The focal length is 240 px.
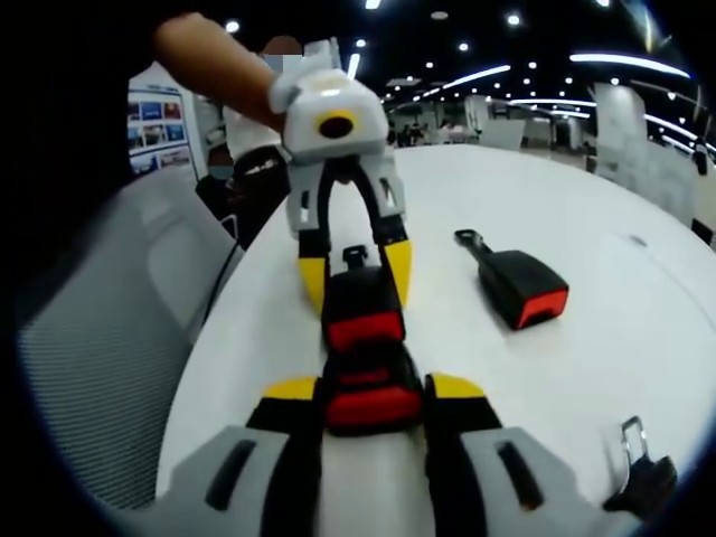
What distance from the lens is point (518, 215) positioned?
28.9cm

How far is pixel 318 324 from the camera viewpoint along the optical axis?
6.98 inches

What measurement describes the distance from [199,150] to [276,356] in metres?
2.456

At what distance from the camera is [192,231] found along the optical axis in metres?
0.256

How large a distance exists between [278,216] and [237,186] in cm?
70.7

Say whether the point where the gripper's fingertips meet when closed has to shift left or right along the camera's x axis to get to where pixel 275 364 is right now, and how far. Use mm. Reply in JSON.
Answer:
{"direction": "left", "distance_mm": 68}

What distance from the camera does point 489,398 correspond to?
0.103 m

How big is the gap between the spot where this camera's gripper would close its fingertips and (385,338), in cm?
2.7

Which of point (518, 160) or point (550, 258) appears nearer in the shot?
point (550, 258)

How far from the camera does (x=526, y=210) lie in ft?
0.991

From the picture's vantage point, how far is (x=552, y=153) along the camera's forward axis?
3.591 meters

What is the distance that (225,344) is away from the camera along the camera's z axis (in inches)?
6.77

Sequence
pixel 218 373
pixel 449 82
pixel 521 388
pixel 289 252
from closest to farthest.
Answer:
pixel 521 388 → pixel 218 373 → pixel 289 252 → pixel 449 82

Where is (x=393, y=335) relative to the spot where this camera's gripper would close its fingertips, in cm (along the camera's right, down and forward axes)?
(1.1, -2.6, 0.8)

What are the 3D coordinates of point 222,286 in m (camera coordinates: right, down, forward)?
(-0.183, 0.016, 0.259)

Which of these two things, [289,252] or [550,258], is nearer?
[550,258]

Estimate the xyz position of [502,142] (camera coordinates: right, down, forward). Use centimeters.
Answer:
(86.5, -83.5, 114.2)

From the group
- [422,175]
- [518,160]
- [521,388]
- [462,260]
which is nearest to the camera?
[521,388]

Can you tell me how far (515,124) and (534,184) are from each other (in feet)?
3.471

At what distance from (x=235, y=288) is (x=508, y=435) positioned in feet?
0.925

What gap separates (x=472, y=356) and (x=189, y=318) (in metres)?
0.270

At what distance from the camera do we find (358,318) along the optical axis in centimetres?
13.2

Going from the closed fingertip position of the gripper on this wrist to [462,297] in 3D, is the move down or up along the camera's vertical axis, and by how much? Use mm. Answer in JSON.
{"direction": "up", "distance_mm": 44}

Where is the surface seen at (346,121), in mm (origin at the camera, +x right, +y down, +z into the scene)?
(-13, -100, 131)

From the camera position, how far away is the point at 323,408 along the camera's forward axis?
0.095m

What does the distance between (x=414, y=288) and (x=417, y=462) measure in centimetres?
13.7

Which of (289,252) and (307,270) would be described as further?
(289,252)
